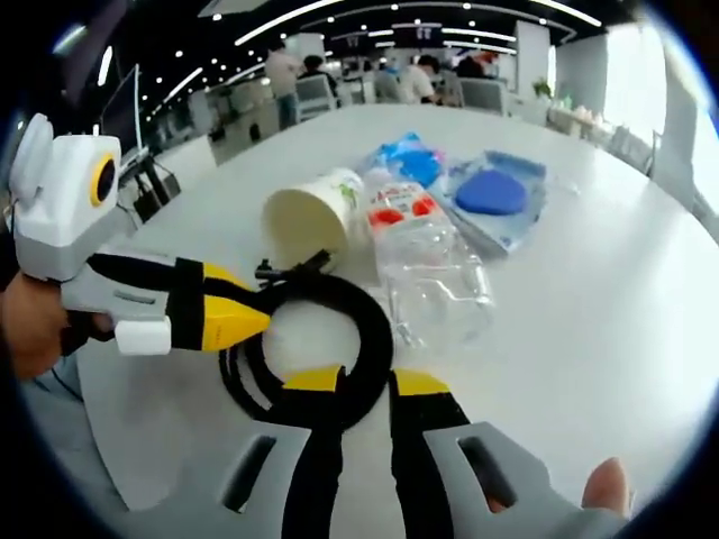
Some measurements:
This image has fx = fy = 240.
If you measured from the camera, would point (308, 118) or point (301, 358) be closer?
point (301, 358)
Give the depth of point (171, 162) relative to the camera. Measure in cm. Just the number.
117.9
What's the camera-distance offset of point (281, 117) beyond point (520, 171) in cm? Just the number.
252.9
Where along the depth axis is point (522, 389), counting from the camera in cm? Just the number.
10.3
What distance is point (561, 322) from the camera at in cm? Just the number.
12.6
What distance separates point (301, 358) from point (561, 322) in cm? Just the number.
18.3
